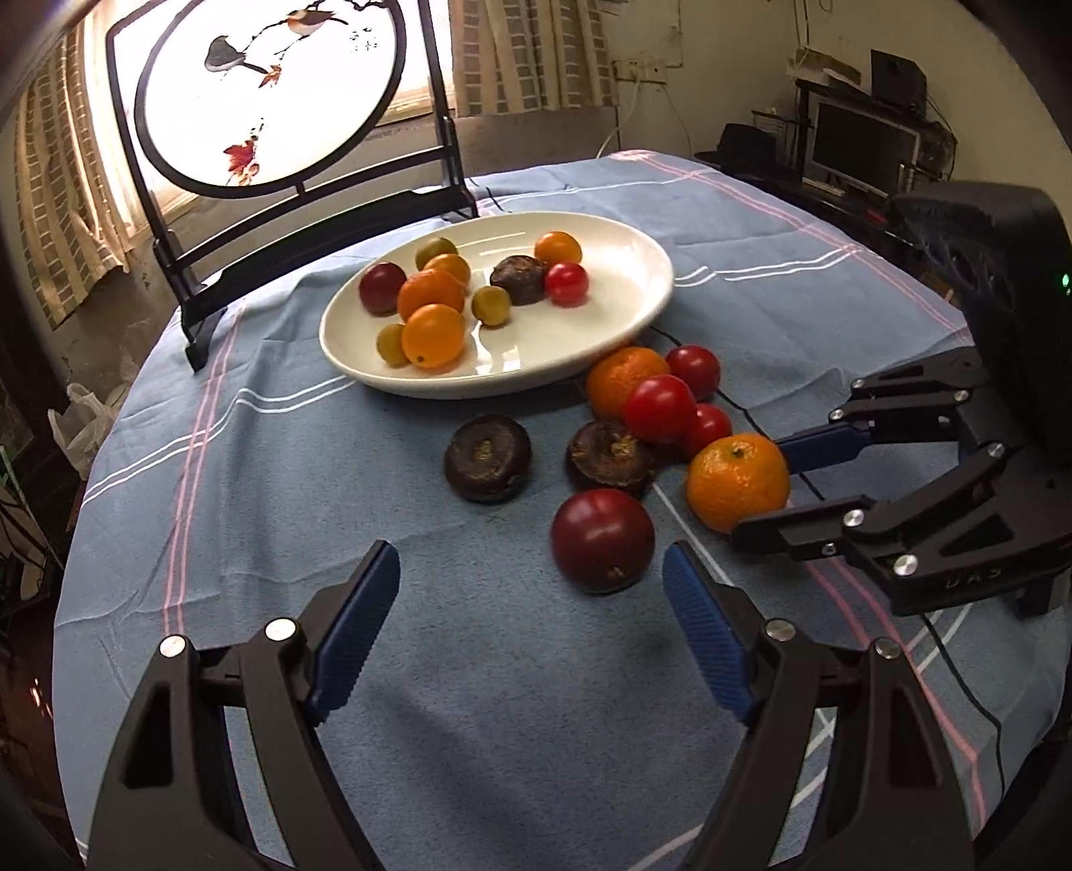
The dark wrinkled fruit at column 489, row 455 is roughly 40 millimetres across.
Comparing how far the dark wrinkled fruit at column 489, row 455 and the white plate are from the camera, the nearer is the dark wrinkled fruit.
